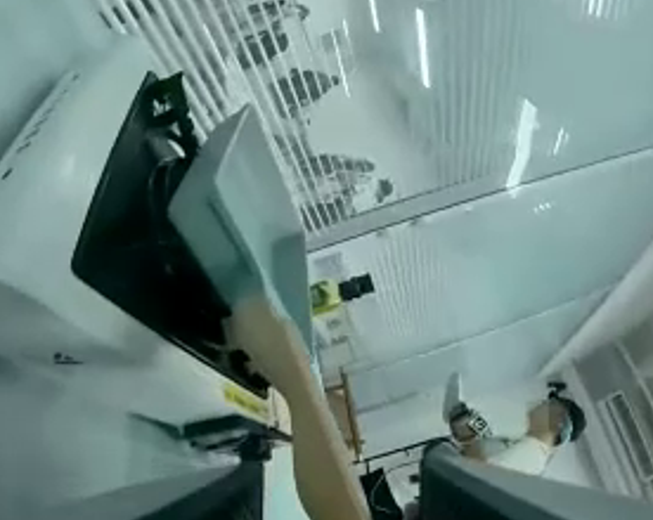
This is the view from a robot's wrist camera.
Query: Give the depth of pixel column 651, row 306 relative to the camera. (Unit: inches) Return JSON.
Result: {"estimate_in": 77.1}
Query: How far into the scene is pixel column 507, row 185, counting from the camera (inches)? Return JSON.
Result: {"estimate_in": 34.8}
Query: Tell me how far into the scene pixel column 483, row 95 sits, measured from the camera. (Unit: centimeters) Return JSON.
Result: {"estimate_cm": 67.5}
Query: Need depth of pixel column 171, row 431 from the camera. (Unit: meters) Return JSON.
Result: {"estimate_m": 0.254}
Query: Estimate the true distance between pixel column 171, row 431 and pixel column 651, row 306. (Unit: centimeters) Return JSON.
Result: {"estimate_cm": 297.2}
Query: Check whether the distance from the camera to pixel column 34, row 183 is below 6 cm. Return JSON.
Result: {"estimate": false}
